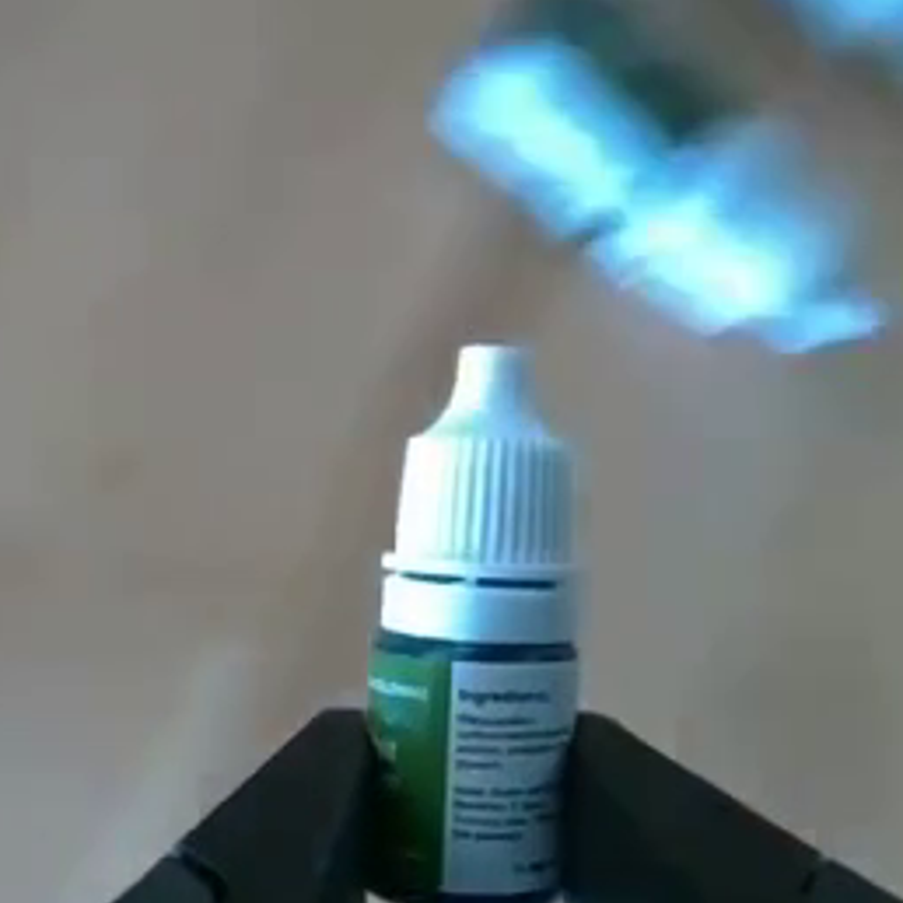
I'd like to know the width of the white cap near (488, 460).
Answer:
13 millimeters
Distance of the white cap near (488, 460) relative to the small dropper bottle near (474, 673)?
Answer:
17 millimeters
